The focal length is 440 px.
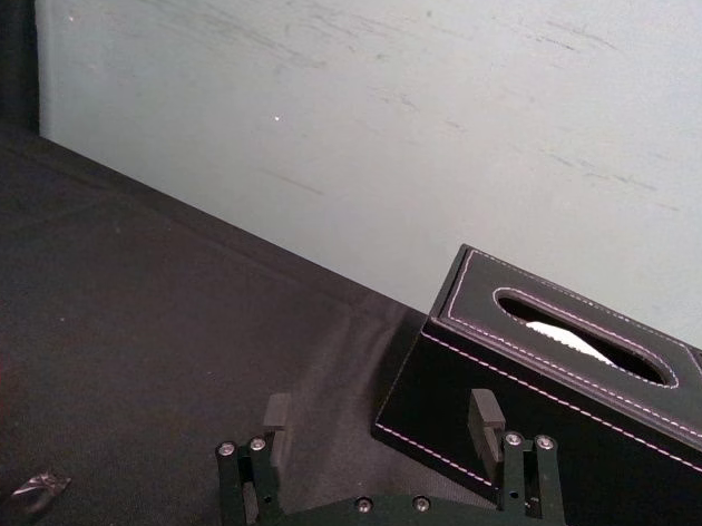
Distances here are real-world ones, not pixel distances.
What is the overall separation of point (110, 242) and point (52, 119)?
2.156 ft

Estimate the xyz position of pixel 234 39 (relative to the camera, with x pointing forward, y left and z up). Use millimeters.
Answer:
(677, 179, 343)

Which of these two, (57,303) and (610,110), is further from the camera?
(610,110)

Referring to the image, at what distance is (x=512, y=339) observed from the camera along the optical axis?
0.767 ft

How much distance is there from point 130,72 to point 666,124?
0.812m

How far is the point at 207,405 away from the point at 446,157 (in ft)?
1.661

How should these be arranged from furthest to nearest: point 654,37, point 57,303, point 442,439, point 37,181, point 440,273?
point 440,273 → point 654,37 → point 37,181 → point 57,303 → point 442,439

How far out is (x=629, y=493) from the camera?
223mm

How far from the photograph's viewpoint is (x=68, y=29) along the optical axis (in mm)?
756

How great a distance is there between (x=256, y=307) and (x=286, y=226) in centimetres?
43.3

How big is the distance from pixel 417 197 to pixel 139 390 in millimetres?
514

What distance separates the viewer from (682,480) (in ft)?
0.692

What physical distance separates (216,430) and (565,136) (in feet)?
1.846

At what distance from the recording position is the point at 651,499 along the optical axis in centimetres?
22.0

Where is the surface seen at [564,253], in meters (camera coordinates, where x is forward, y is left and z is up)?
(0.642, -0.314, 0.014)

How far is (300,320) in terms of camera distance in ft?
1.157

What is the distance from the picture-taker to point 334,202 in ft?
2.376

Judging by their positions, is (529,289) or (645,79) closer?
(529,289)

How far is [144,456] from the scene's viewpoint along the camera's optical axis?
217 mm

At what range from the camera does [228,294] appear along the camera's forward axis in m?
0.351

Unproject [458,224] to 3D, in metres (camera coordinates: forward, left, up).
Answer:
(0.674, -0.165, 0.059)

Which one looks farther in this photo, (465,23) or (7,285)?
(465,23)

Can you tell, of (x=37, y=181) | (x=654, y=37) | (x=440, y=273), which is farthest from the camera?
(x=440, y=273)
